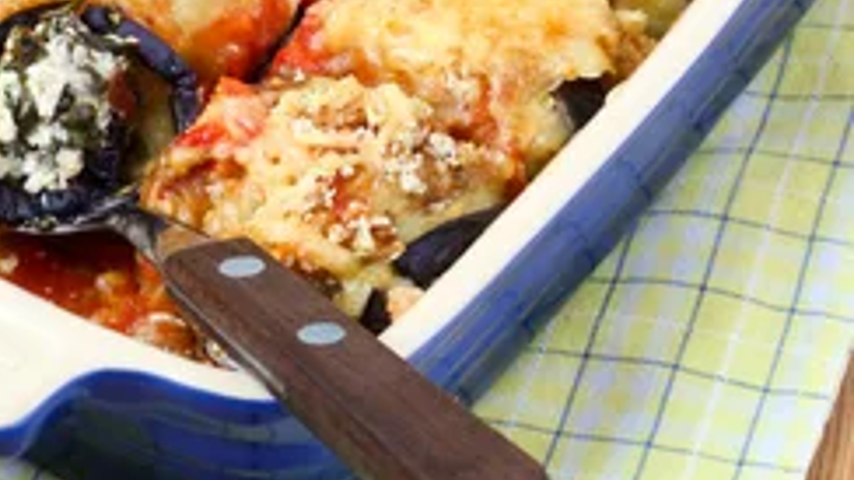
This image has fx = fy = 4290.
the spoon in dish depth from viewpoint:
79.4 cm.
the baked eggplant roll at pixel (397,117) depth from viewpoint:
86.1 cm.
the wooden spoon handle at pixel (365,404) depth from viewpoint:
75.7 cm.
